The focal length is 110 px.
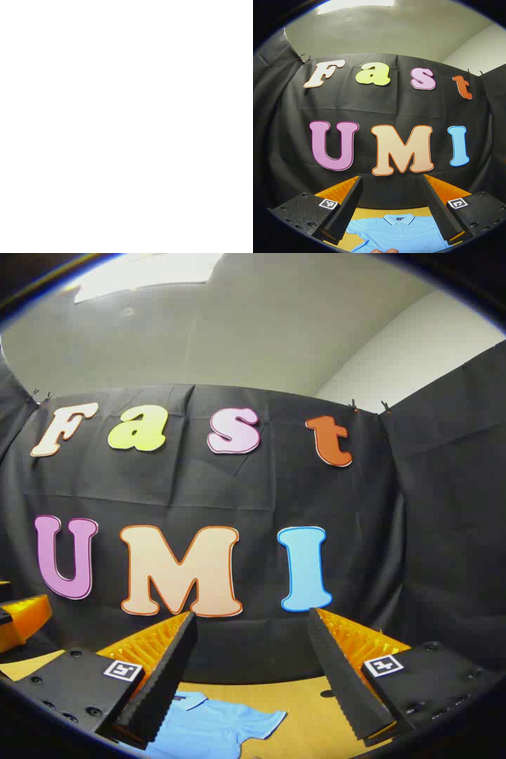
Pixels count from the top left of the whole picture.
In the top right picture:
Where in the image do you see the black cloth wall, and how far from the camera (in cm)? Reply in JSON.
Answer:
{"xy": [392, 105], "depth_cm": 62.3}

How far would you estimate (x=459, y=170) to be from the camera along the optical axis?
0.47m

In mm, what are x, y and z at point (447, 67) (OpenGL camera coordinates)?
(587, 612, -738)

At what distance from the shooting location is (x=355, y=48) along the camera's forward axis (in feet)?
4.71

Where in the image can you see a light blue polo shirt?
[399,233]

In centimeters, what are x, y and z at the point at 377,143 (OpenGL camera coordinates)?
(-0.9, -9.3, -54.4)

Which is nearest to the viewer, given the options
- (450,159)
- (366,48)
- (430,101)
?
(450,159)

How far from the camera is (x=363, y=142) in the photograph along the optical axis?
21.63 inches

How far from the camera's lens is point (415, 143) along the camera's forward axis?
536 mm

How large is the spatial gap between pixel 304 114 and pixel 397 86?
0.63m

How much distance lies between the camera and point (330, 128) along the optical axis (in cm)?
56.9

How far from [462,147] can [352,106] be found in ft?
2.22

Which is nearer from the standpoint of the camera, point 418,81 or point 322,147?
point 322,147

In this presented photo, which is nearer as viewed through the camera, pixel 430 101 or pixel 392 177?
pixel 392 177

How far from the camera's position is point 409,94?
0.66 m

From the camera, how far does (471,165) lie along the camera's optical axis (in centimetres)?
46.8

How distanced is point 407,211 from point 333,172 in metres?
0.51

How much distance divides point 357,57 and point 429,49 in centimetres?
178.2

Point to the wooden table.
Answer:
(375,212)

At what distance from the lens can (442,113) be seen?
0.59 metres
